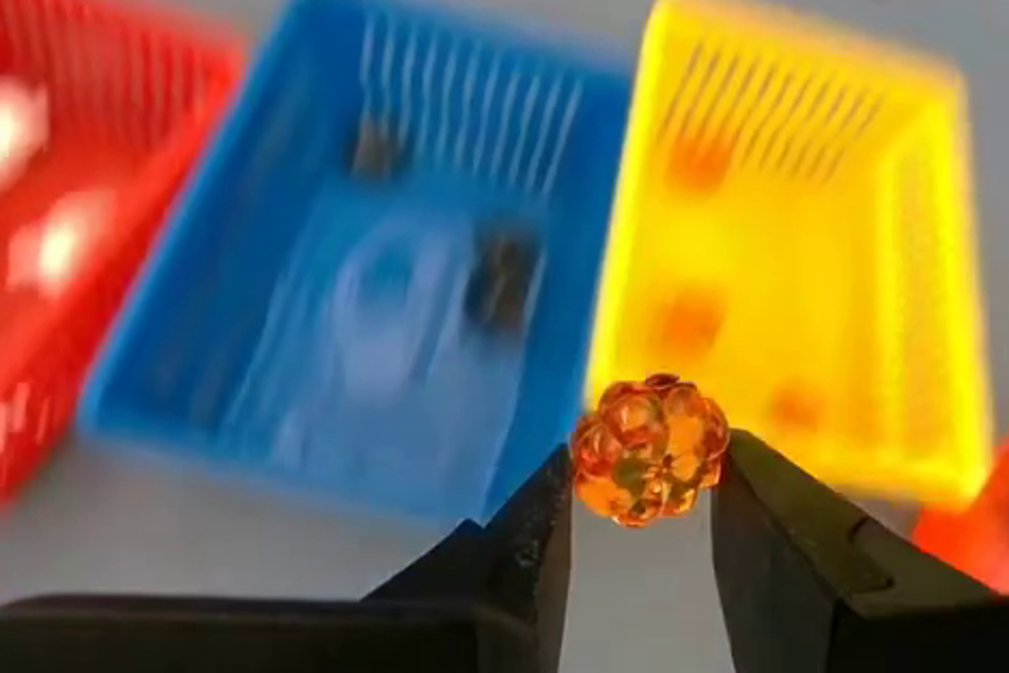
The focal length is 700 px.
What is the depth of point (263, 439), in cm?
21.1
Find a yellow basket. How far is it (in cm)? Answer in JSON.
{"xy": [799, 274], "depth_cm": 26.8}
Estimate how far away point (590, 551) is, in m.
0.217
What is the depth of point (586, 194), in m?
0.239
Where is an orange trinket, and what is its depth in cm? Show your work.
Location: (650, 450)
Edge pixels: (573, 450), (726, 450)
Span in the image = 726 - 573 = 153 px
True span ≈ 2.2 cm
Depth = focal length × true span / span in the image = 700 × 2.2 / 153 = 10.1 cm
